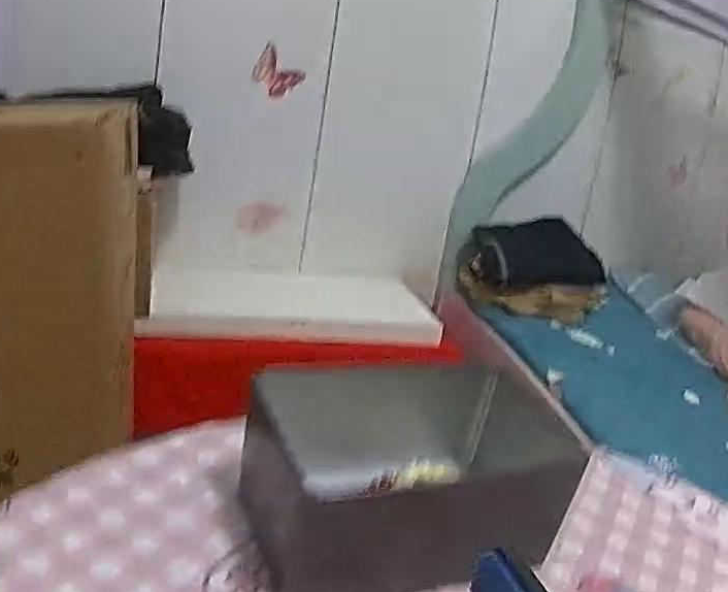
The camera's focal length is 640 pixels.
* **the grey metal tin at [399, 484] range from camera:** 0.24 m
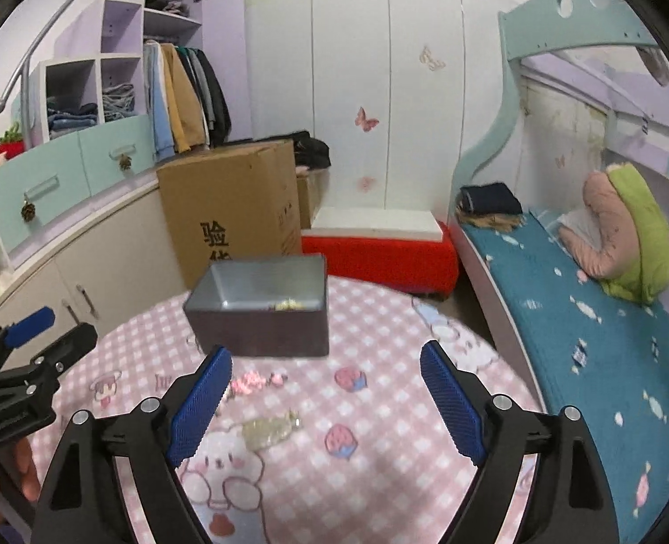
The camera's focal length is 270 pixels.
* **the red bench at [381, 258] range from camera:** 1.30 m
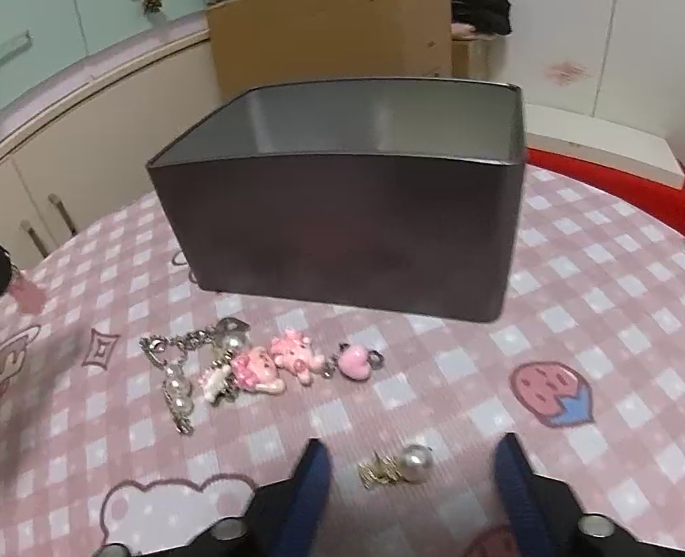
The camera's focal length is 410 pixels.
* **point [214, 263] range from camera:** 0.18 m
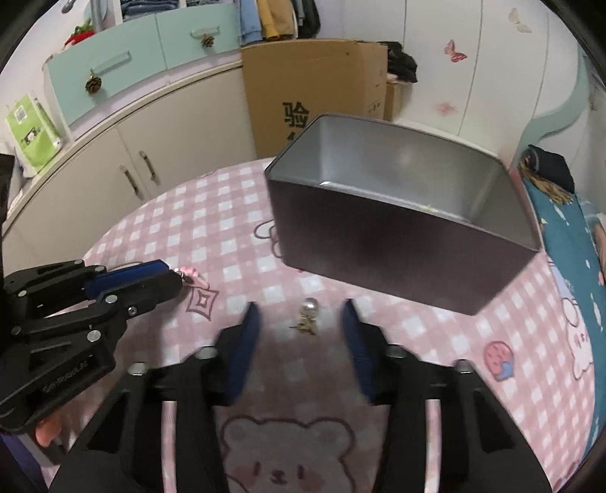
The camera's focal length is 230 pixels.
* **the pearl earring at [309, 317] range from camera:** 0.13 m
